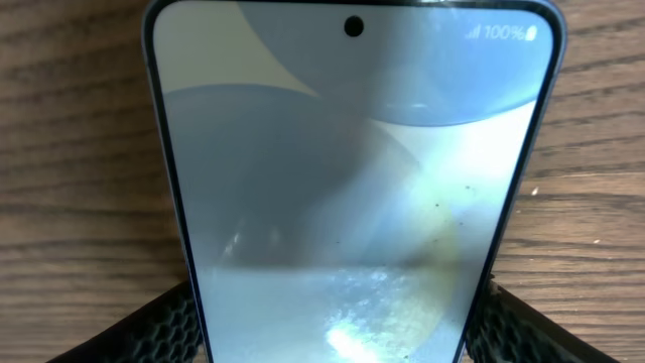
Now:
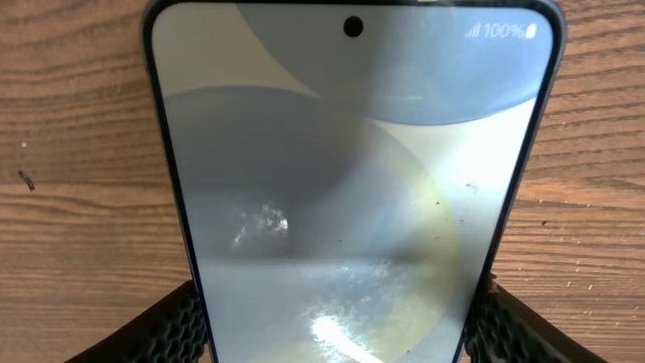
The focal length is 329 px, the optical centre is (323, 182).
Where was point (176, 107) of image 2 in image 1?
moved
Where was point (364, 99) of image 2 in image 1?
moved
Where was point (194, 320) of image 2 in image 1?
on the gripper
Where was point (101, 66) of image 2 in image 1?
out of view
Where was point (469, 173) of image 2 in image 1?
moved
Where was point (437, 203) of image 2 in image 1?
moved
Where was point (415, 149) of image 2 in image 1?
moved
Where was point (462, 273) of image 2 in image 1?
moved
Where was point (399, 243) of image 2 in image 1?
moved
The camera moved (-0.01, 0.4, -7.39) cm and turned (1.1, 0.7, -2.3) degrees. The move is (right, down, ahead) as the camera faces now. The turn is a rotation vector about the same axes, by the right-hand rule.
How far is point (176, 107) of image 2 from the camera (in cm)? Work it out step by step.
In image 1: it moved, so can't triangulate
Estimated depth ≈ 6.1 cm
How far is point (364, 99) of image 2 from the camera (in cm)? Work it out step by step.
In image 1: it moved, so can't triangulate
Estimated depth ≈ 6.0 cm
